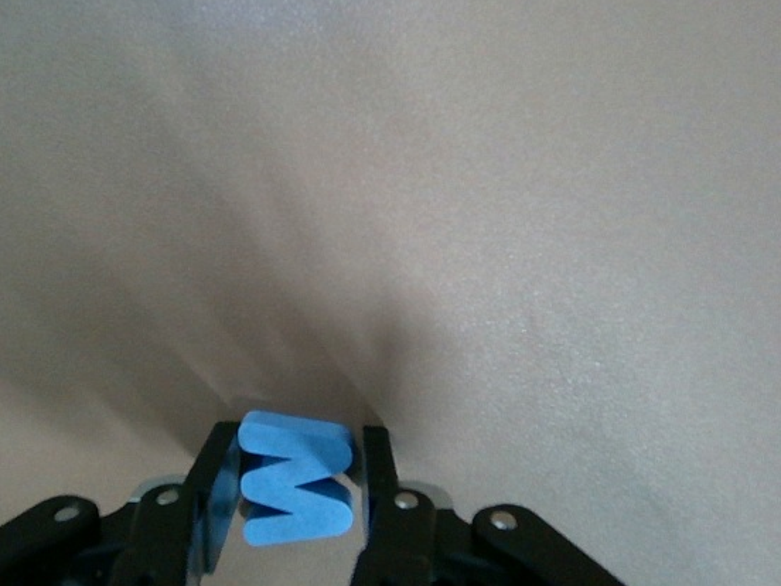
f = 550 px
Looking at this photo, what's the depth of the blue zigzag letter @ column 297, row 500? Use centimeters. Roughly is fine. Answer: 15 centimeters
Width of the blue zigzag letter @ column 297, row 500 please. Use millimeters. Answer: 25 millimeters
